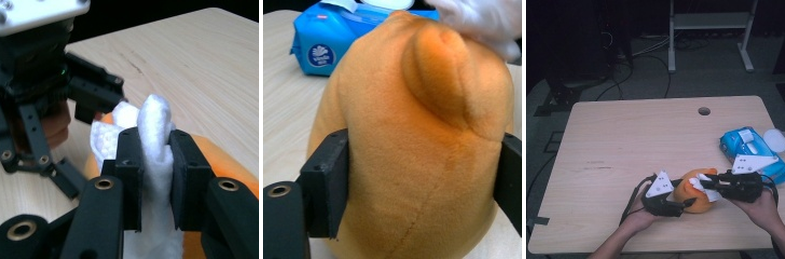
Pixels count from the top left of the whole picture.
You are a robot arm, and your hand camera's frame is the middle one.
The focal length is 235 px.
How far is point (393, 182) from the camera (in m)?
0.08
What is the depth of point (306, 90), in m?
0.28
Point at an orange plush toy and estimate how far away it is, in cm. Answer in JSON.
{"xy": [411, 140], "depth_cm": 7.6}
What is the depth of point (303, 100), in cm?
26.9
